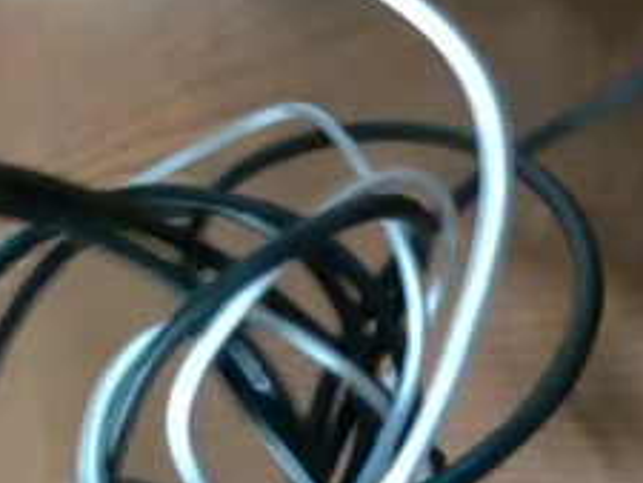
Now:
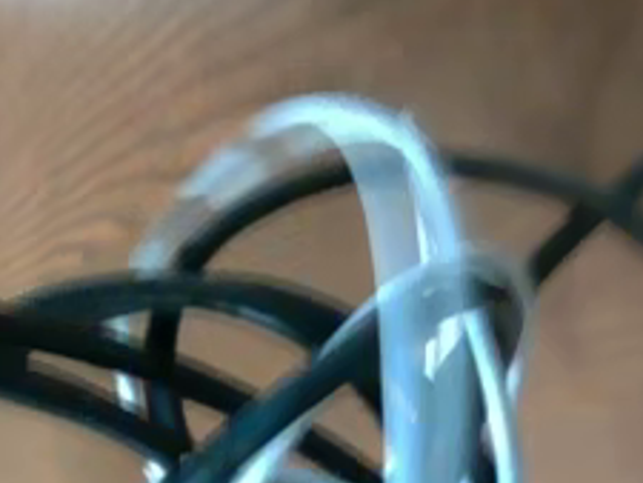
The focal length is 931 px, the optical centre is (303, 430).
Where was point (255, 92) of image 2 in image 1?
[251, 100]
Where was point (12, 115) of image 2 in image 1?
[24, 99]
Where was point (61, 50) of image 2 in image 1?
[77, 43]
